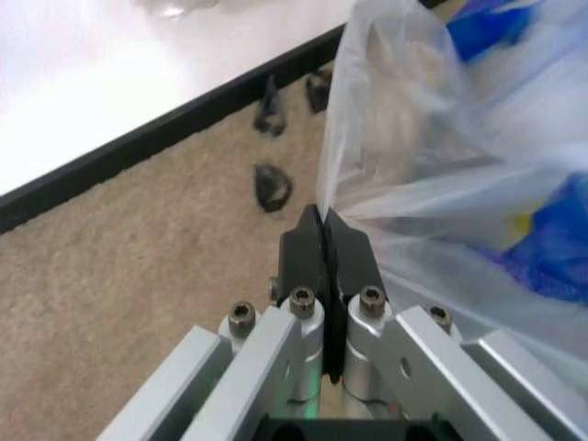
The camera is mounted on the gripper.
- the spot at (101, 187) range from camera: 45.7 cm
- nearer the camera, the spot at (208, 113) or the spot at (89, 139): The spot at (89, 139)
- the spot at (301, 186) camera depth: 47.2 cm
